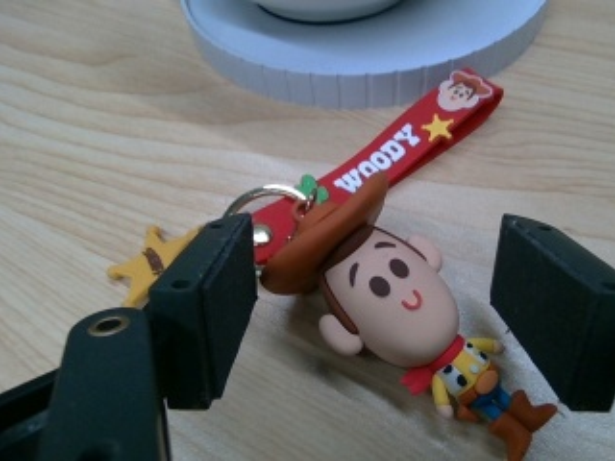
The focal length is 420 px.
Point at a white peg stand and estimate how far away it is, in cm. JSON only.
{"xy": [371, 62], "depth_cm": 15.2}
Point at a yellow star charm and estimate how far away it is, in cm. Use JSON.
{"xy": [143, 269], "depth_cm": 12.3}
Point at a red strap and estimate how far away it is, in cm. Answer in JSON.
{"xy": [439, 120], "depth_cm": 13.8}
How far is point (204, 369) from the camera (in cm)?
6.6
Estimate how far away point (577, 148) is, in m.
0.140
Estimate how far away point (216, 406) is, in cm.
10.4
